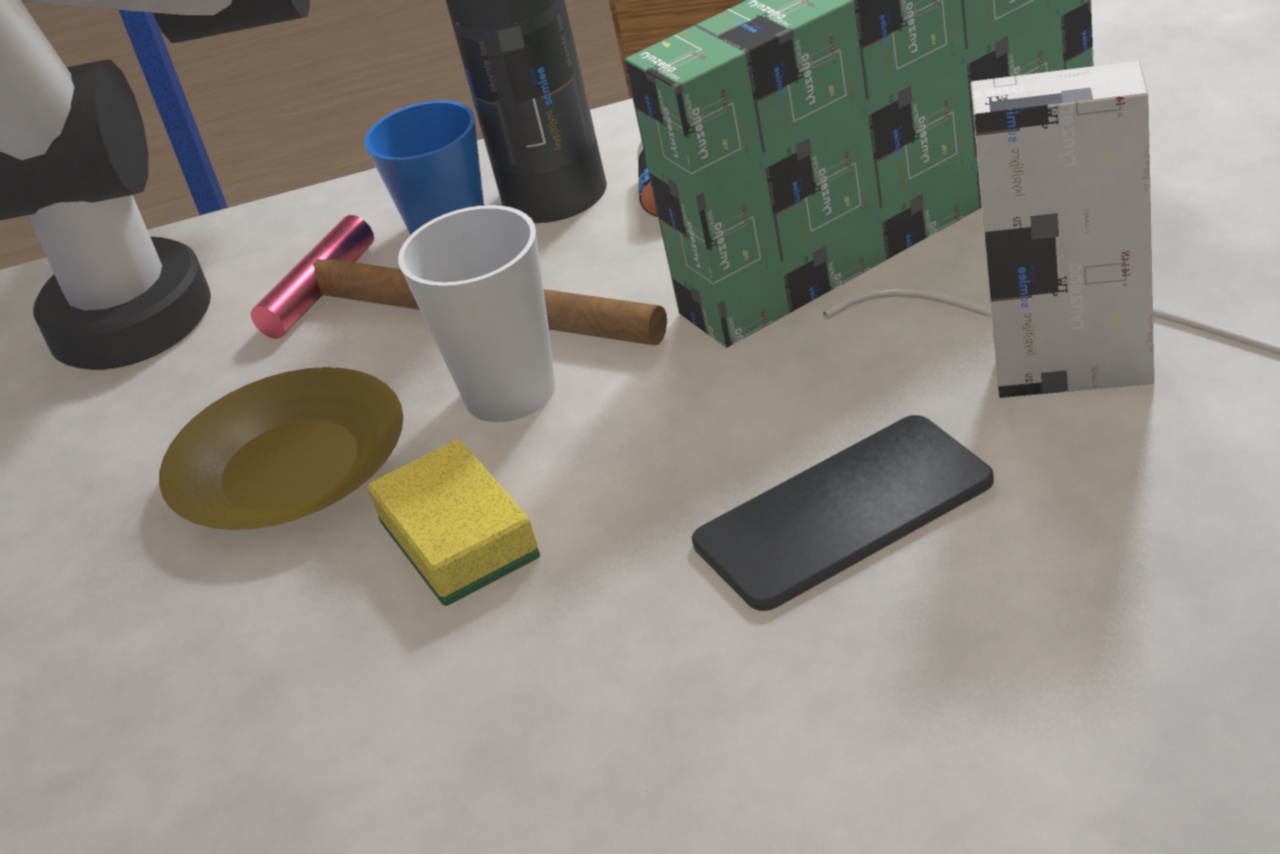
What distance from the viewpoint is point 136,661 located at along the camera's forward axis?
39.56 inches

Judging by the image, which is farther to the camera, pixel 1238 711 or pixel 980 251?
pixel 980 251

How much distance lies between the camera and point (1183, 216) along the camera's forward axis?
3.750ft

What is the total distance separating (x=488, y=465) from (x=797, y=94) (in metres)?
0.28

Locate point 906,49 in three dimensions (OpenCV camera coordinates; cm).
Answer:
(15.8, -22.4, 109.4)

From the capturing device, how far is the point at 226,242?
4.404ft

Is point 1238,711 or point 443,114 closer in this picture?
point 1238,711

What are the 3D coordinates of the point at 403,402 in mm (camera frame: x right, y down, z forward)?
(-147, -15, 1146)

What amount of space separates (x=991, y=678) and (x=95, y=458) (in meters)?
0.59

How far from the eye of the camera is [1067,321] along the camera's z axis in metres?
1.00

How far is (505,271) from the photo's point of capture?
1.04 m

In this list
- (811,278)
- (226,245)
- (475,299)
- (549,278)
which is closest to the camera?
(475,299)

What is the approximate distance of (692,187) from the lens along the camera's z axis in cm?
105.6

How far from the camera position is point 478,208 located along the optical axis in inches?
43.09

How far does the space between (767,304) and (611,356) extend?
4.00 inches

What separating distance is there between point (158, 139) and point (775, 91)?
277.7 cm

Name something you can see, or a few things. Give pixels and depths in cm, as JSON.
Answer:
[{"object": "cup", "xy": [485, 310], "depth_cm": 104.9}, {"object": "hammer", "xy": [391, 289], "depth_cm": 121.3}]

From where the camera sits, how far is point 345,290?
4.044 feet
